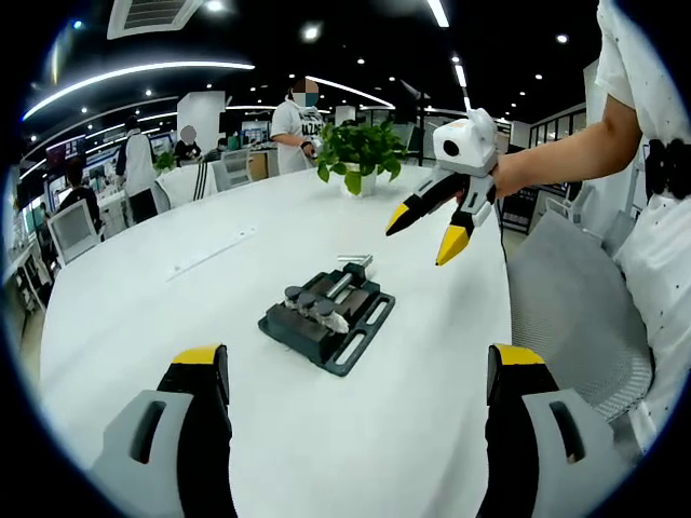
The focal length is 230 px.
more distant of pixel (224, 340) / pixel (389, 195): Pixel (389, 195).
pixel (348, 191) distance from lens: 84cm.
camera-to-vise at (325, 312) distance: 24cm.
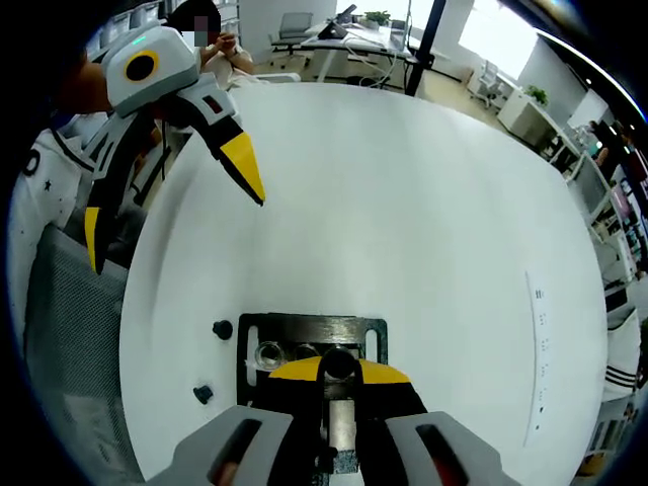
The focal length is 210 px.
more distant of the dark rubber stopper at (339, 362) / pixel (350, 155): Pixel (350, 155).
pixel (222, 335) distance from lens: 17cm.
camera-to-pixel (156, 336) distance: 17cm.
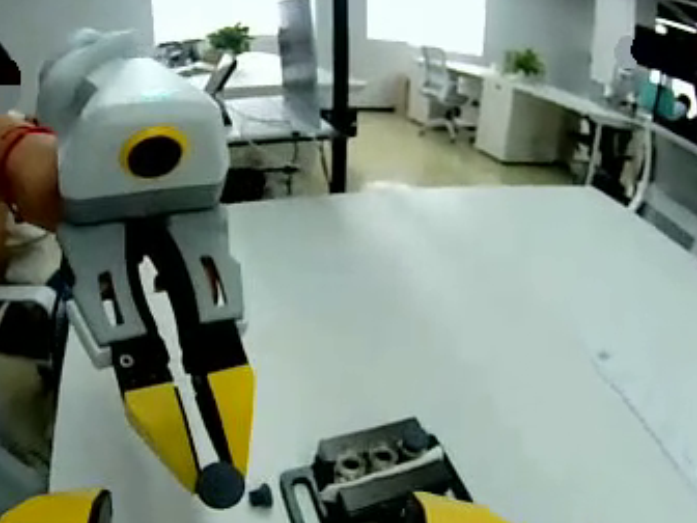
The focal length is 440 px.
more distant of pixel (337, 135) / pixel (500, 420): Pixel (337, 135).
pixel (395, 274) distance from lens: 58cm.
camera-to-pixel (67, 21) distance: 301cm.
